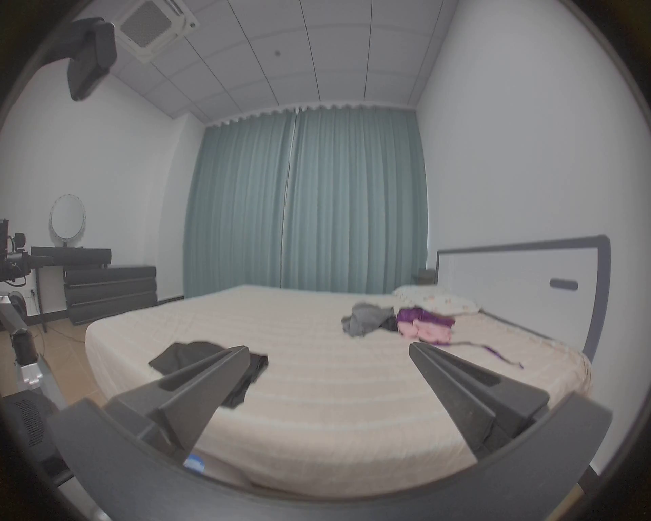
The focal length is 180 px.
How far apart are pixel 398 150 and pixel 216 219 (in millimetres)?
2528

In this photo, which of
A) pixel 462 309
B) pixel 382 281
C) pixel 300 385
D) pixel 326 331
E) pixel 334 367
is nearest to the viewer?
pixel 300 385

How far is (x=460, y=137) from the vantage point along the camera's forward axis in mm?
1060

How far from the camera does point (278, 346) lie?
0.587m

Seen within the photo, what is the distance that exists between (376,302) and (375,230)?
918 millimetres

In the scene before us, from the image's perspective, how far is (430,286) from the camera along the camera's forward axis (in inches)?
58.69

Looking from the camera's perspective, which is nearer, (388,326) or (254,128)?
(388,326)

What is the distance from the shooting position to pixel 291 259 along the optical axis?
2.019 metres

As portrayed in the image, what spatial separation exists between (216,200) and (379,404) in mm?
2677

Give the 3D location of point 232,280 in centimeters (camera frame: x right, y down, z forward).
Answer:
(-118.8, 24.7, 208.5)

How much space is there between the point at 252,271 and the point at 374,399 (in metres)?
1.996

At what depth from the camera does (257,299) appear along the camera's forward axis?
1.220 meters

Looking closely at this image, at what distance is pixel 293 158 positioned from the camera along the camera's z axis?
201.9 cm

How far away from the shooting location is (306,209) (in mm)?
2000

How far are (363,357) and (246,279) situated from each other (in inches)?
74.23

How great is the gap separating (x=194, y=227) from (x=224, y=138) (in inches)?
56.45

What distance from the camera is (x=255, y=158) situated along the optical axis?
2073 millimetres

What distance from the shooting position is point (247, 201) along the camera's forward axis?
2.071 m

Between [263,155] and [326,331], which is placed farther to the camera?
[263,155]

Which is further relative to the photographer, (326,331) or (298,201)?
(298,201)

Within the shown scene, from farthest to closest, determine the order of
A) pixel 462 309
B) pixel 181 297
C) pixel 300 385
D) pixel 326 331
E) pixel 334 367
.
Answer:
pixel 181 297, pixel 462 309, pixel 326 331, pixel 334 367, pixel 300 385

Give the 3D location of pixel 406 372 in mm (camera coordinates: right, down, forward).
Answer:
(242, 329, 441)

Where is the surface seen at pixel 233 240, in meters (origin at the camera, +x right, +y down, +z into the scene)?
(-1.165, -0.258, 2.080)
